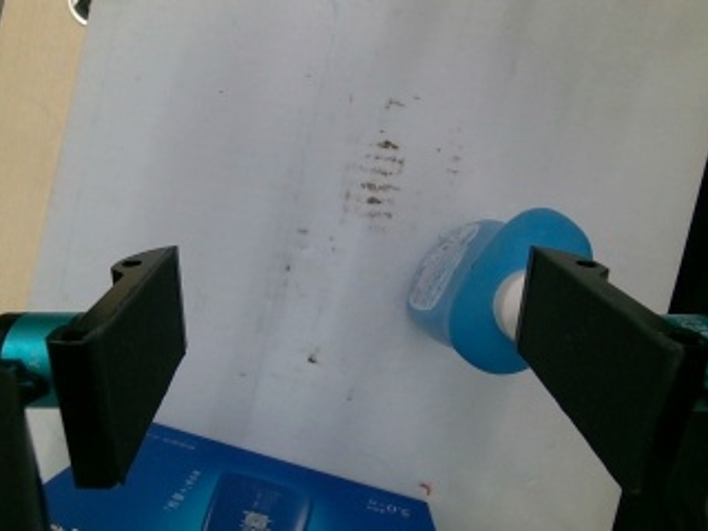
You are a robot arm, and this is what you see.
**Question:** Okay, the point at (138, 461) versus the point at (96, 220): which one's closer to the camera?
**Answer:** The point at (138, 461).

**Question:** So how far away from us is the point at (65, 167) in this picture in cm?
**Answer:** Approx. 38.0 centimeters.

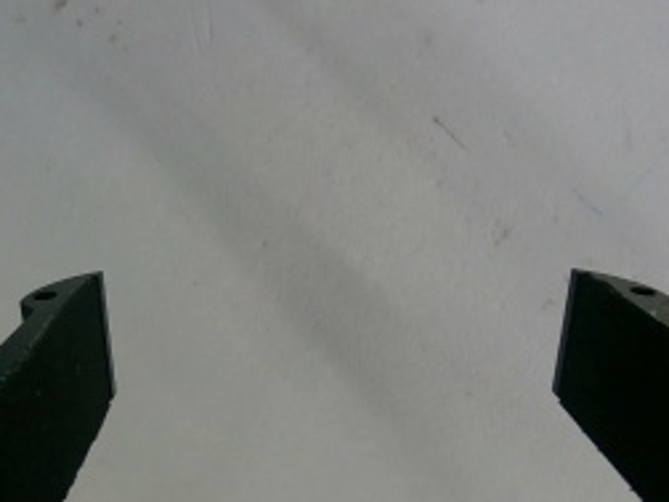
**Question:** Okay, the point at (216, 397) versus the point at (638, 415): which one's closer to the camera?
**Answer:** The point at (638, 415).

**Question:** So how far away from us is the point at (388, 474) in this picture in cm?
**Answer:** Approx. 20.4 centimeters.

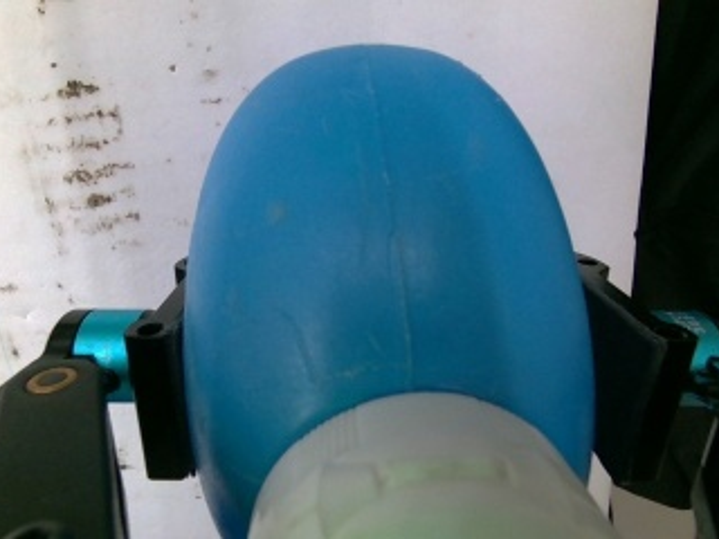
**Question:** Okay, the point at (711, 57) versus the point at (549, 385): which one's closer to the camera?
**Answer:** The point at (549, 385).

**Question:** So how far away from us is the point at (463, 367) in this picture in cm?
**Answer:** Approx. 6.7 centimeters.

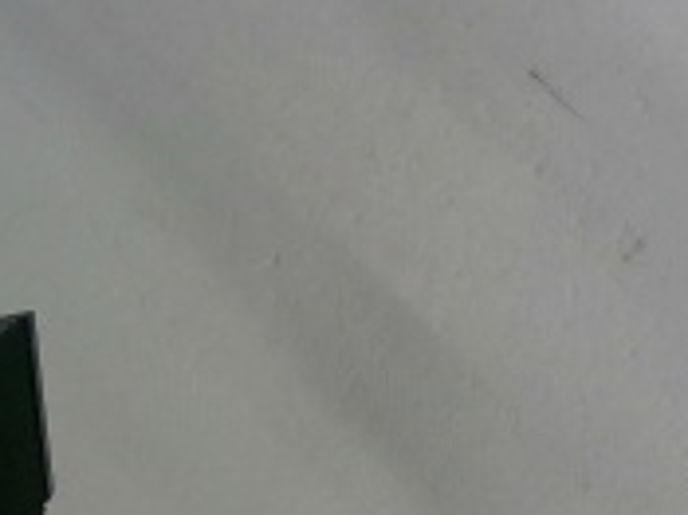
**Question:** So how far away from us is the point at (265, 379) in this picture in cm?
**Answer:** Approx. 19.6 centimeters.

